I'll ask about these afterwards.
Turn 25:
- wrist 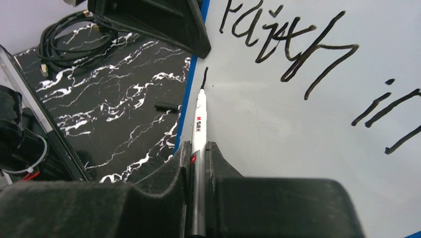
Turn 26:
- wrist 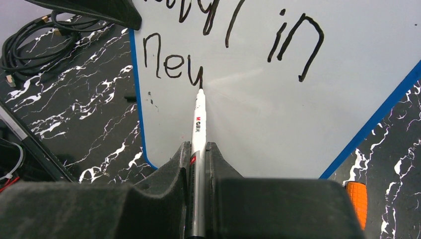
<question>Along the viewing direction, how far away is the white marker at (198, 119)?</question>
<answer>Approximately 0.160 m.</answer>
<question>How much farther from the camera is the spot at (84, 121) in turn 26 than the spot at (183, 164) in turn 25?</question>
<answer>0.295 m.</answer>
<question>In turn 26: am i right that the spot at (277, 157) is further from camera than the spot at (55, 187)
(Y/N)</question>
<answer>Y.</answer>
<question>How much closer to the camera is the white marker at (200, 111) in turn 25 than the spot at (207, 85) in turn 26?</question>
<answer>0.026 m.</answer>
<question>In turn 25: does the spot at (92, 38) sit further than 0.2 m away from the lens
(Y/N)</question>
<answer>Y.</answer>
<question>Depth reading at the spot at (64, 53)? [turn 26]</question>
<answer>Approximately 0.471 m.</answer>
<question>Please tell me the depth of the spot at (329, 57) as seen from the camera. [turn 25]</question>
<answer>Approximately 0.128 m.</answer>
